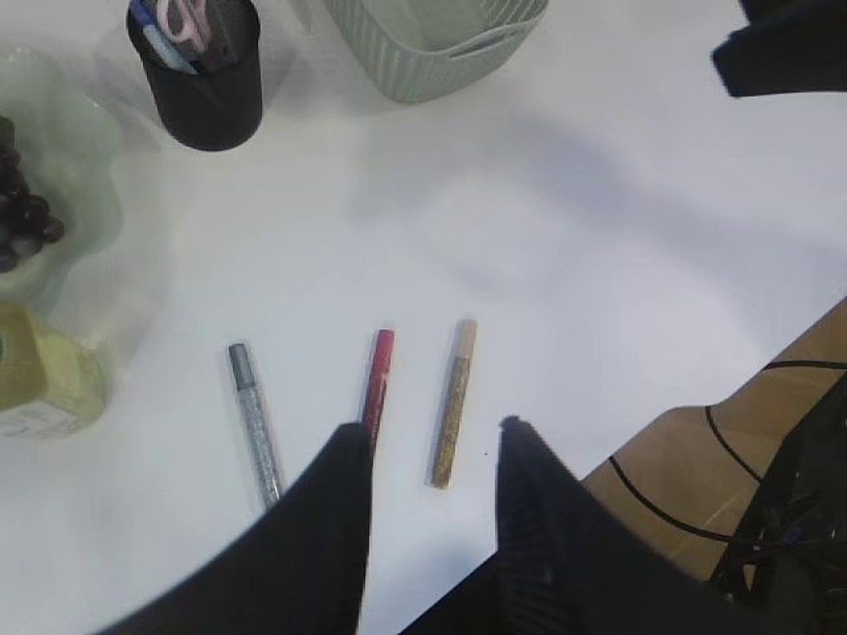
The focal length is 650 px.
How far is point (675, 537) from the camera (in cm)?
131.8
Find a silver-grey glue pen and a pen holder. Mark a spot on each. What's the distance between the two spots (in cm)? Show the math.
Silver-grey glue pen: at (257, 430), depth ≈ 46.0 cm
Pen holder: at (209, 111), depth ≈ 46.7 cm
Gap across the image ≈ 22.9 cm
Depth gap = 46.7 − 46.0 = 0.7 cm
Total distance = √(gap across the image² + depth gap²) = √(22.9² + 0.7²) = 22.9 cm
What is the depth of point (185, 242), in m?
0.497
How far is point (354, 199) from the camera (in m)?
0.535
